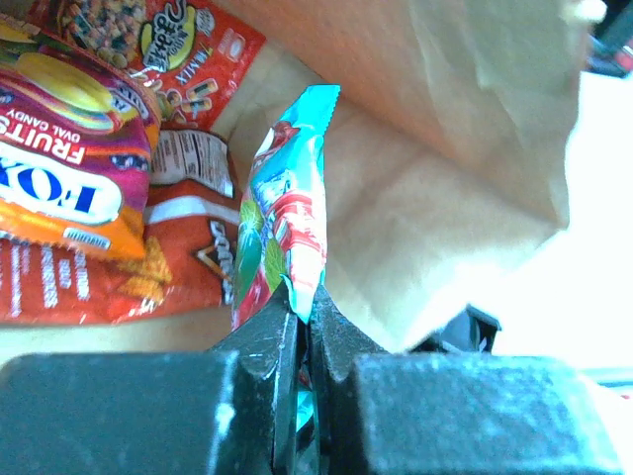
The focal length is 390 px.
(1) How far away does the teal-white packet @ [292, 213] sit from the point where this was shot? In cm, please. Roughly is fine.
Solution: Around 13 centimetres.
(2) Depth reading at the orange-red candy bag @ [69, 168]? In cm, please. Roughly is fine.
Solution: That's 22 centimetres.
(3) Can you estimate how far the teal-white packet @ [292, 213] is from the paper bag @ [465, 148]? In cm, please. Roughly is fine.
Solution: It comes to 16 centimetres.
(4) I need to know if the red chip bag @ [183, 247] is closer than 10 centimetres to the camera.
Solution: No
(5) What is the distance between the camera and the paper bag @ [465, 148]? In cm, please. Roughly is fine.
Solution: Approximately 24 centimetres.
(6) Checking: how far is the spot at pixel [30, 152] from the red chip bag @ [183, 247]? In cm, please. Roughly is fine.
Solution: That's roughly 10 centimetres.
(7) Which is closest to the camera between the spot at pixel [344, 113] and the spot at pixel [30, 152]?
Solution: The spot at pixel [30, 152].
